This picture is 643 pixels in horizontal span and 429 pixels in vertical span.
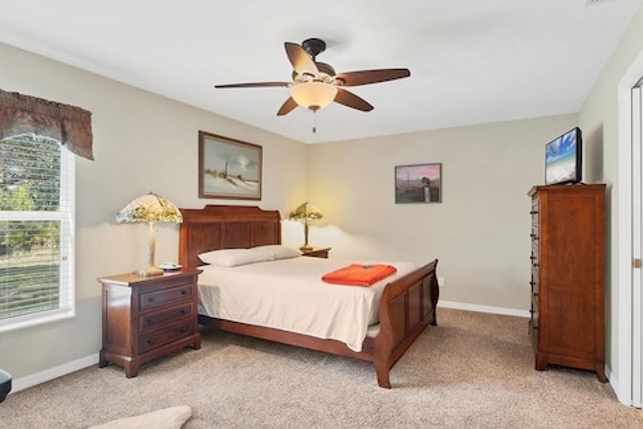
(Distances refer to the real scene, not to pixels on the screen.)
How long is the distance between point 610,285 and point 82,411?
376 centimetres

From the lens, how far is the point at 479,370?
3003 mm

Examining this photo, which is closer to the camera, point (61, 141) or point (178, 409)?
point (178, 409)

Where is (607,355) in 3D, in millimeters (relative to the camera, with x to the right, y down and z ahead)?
(2172, 1069, 2807)

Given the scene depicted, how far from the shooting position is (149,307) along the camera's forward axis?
3036 millimetres

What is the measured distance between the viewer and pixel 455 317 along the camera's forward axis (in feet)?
14.9

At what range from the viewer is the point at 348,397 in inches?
102

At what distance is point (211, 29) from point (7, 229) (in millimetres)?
2082

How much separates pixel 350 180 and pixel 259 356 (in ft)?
10.5

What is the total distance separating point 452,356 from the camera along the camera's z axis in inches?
129

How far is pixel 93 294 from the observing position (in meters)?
3.18

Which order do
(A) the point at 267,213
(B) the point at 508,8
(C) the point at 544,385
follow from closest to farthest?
(B) the point at 508,8, (C) the point at 544,385, (A) the point at 267,213

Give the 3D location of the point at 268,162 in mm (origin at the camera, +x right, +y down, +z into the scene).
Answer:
(-745, -740, 5255)

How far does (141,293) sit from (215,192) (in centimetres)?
166

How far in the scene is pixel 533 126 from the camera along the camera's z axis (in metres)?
4.49

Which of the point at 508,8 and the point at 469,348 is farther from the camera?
the point at 469,348

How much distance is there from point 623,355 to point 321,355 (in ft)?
7.29

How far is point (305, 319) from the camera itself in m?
3.07

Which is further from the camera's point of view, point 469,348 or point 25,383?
point 469,348

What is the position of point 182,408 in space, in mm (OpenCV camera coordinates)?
(-887, 1241, 2397)

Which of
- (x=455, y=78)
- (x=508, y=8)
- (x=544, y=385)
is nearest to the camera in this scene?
(x=508, y=8)

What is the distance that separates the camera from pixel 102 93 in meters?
3.24

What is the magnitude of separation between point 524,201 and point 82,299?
4778 millimetres
